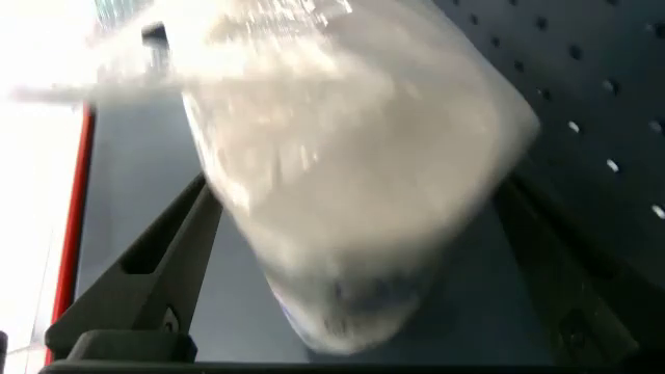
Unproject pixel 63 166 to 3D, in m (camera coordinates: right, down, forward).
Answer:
(-0.222, -0.015, 0.284)

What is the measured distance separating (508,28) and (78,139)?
342 millimetres

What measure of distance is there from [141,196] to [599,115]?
28.8 centimetres

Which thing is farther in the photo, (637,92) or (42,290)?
(42,290)

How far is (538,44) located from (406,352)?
185mm

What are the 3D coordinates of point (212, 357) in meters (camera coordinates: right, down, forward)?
(-0.067, 0.099, 0.194)

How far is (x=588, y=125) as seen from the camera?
6.49 inches

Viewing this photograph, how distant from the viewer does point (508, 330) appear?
7.85 inches

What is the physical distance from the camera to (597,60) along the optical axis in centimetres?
15.4

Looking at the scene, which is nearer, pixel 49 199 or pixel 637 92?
pixel 637 92

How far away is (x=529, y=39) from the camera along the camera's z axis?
186 mm

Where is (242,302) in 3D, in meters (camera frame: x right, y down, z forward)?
(-0.054, 0.073, 0.212)

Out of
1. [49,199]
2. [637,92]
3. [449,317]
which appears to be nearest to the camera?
[637,92]

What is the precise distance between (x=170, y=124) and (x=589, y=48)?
0.293 m

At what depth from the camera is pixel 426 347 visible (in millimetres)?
196

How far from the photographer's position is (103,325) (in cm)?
6.7

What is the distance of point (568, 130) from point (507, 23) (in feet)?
0.236

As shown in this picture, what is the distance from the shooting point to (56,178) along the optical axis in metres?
0.278

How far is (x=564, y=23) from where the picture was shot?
6.46 inches

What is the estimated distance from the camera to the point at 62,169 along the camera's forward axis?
0.282 meters

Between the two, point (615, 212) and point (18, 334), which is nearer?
point (615, 212)

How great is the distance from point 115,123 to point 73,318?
281 mm

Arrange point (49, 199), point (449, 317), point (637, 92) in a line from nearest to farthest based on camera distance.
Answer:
point (637, 92), point (449, 317), point (49, 199)
